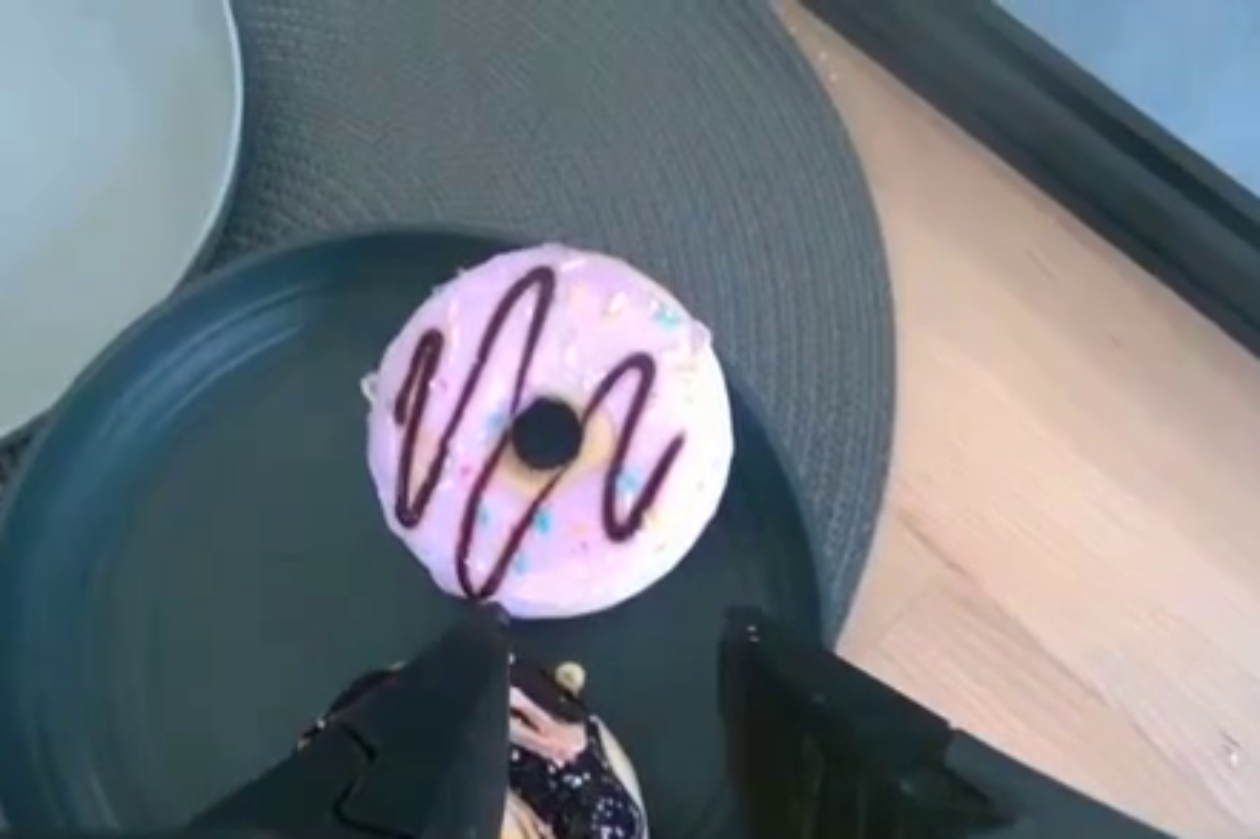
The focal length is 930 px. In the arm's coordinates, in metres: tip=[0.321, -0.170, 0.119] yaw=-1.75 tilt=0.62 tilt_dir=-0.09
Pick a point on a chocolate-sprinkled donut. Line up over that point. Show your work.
Chocolate-sprinkled donut: pixel (562, 831)
Going straight down, the gripper lands at: (605, 718)
Gap right in the picture ≈ -0.009 m
Gap up in the picture ≈ -0.023 m
Picture right, in the arm's axes = (cos(yaw), sin(yaw)) = (cos(-1.75), sin(-1.75)) = (-0.178, -0.984)
Picture up, in the arm's axes = (-sin(yaw), cos(yaw)) = (0.984, -0.178)
Move = gap right * picture right + gap up * picture up = -0.009 * (-0.178, -0.984) + (-0.023) * (0.984, -0.178) = (-0.021, 0.013) m
Target = tip + move = (0.321, -0.170) + (-0.021, 0.013) = (0.300, -0.157) m
Length of the move = sqrt((-0.021)^2 + 0.013^2) = 0.025 m
Lined up already (within 0.02 m)? 0.025 >= 0.02, so no
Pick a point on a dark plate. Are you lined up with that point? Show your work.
Dark plate: pixel (161, 619)
Going straight down, the gripper lands at: (605, 718)
Gap right in the picture ≈ -0.110 m
Gap up in the picture ≈ 0.025 m
Picture right, in the arm's axes = (cos(yaw), sin(yaw)) = (cos(-1.75), sin(-1.75)) = (-0.178, -0.984)
Picture up, in the arm's axes = (-sin(yaw), cos(yaw)) = (0.984, -0.178)
Move = gap right * picture right + gap up * picture up = -0.110 * (-0.178, -0.984) + 0.025 * (0.984, -0.178) = (0.044, 0.104) m
Target = tip + move = (0.321, -0.170) + (0.044, 0.104) = (0.365, -0.066) m
Length of the move = sqrt(0.044^2 + 0.104^2) = 0.113 m
Lined up (within 0.02 m)? 0.113 >= 0.02, so no
